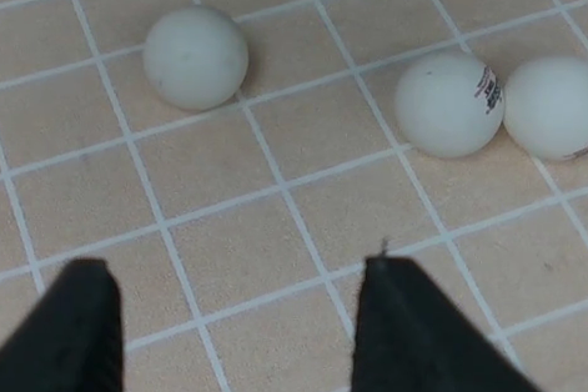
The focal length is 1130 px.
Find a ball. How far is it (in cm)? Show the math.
Location: (448, 89)
Endpoints: (393, 105), (502, 105)
Span in pixels = 502 − 393 = 109 px
True span ≈ 3.9 cm
Distance from the camera = focal length × true span ÷ span in pixels = 1130 × 3.9 ÷ 109 = 40.4 cm
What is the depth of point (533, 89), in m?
0.410
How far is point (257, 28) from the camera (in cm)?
46.4
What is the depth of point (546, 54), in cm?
46.1
